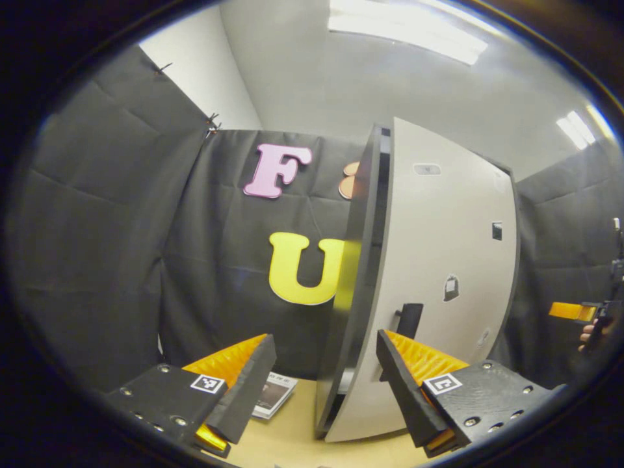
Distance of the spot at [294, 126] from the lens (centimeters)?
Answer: roughly 242.9 centimeters
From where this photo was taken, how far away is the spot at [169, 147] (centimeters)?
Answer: roughly 74.5 centimeters
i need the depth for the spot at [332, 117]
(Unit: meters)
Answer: roughly 2.099 meters
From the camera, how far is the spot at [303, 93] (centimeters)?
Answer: roughly 185.1 centimeters
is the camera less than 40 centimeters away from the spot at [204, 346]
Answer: no
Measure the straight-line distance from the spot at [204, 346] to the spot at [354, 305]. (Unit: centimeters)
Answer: roughly 84.3 centimeters
